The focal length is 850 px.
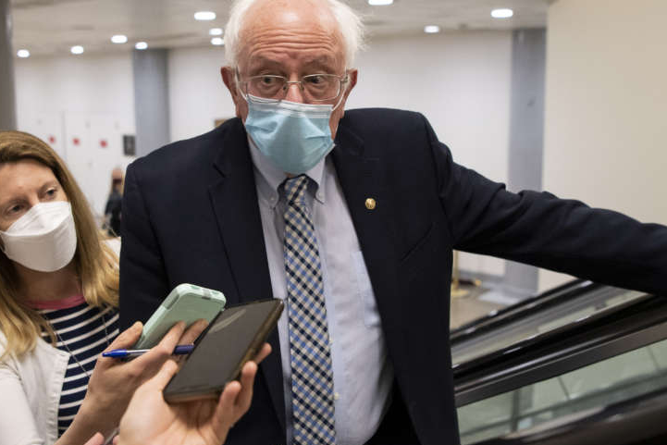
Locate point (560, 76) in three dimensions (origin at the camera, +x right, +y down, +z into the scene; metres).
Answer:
(1.89, -1.22, 7.25)

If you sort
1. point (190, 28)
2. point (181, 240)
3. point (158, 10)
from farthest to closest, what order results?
point (190, 28)
point (158, 10)
point (181, 240)

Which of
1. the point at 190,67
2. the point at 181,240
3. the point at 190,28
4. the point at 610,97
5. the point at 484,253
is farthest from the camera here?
the point at 190,67

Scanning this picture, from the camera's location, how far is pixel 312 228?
195 cm

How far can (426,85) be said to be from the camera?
43.0 feet

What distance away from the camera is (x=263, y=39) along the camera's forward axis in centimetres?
191

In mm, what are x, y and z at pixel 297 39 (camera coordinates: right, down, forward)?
(-82, -409, 1906)

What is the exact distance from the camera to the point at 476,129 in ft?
41.3

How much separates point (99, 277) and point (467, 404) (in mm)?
1238

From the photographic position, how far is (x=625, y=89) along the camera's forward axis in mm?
6778

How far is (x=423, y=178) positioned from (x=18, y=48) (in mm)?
15091

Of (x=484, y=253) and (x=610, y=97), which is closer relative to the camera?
(x=484, y=253)

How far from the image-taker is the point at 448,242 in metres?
2.07

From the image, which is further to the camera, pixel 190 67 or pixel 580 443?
pixel 190 67

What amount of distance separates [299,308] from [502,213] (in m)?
0.57

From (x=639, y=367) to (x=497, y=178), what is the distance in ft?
31.5

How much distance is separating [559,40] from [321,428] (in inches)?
234

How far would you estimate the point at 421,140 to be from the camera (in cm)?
207

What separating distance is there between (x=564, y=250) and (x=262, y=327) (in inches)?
40.2

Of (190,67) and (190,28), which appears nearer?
(190,28)

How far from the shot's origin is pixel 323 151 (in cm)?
195

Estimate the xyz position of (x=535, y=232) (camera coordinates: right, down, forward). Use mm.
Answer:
(488, 25, 2093)

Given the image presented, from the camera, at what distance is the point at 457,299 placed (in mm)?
12141
